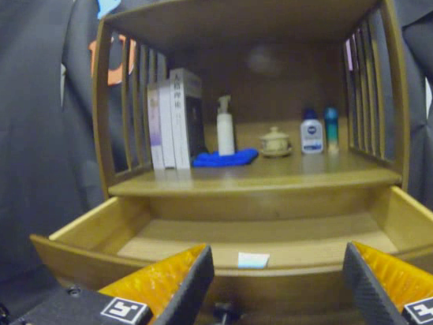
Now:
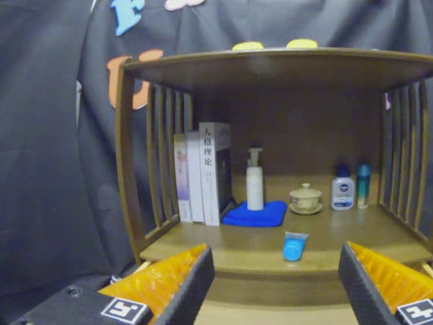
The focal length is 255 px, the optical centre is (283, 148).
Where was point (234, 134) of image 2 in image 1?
[205, 88]
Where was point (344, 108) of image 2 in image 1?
[307, 58]
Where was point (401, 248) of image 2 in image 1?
[368, 173]
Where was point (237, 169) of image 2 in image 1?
[208, 119]
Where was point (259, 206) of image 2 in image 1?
[230, 151]
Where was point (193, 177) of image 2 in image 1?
[165, 123]
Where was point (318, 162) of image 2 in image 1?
[286, 109]
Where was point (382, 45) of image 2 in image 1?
hidden
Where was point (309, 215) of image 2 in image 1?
[279, 158]
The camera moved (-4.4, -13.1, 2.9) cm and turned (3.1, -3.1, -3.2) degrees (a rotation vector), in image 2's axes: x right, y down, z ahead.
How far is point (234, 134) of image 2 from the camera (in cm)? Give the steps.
Same point in image 1: (205, 88)
Lens distortion: too large to triangulate
Depth by eye ≈ 69.4 cm
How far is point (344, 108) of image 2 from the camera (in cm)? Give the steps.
Same point in image 1: (307, 58)
Lens distortion: too large to triangulate
Depth by eye ≈ 68.1 cm
